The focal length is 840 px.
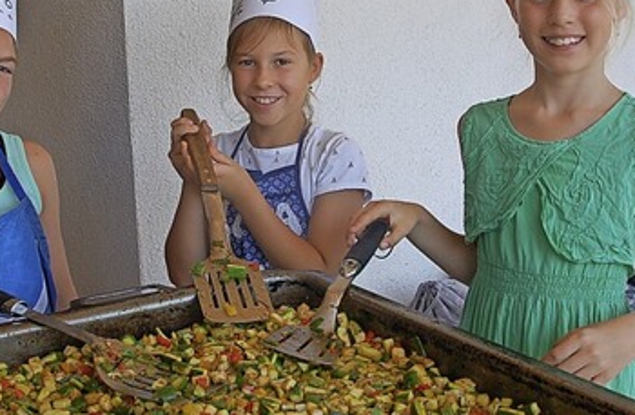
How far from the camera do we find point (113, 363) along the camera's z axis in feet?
2.97

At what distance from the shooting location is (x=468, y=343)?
0.90 metres

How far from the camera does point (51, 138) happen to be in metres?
2.01

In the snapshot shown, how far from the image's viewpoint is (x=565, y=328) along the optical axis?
1.18 m

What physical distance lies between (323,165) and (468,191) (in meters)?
0.24

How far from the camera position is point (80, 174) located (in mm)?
1891

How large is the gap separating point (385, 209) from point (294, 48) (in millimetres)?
365

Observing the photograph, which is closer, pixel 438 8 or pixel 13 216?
pixel 13 216

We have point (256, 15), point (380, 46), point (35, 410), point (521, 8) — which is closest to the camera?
point (35, 410)

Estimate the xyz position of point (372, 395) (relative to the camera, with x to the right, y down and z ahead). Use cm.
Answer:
(6, 20, 89)

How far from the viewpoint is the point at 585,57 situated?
1099 millimetres

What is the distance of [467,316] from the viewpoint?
1.29 metres

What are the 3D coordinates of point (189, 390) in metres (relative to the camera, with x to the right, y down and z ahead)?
(-0.13, 0.19, 0.88)

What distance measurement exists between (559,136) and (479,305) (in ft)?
0.88

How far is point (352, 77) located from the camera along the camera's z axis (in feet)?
6.67

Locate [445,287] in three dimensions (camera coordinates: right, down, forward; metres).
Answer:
(0.32, 0.20, 2.17)

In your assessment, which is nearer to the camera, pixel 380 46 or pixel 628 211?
pixel 628 211

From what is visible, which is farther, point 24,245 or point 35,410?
point 24,245

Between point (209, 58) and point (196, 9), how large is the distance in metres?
0.11

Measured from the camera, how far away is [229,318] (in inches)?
40.1

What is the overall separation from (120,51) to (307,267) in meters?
0.65

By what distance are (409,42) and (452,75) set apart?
19 centimetres

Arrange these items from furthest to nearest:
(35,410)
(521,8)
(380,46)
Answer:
(380,46)
(521,8)
(35,410)
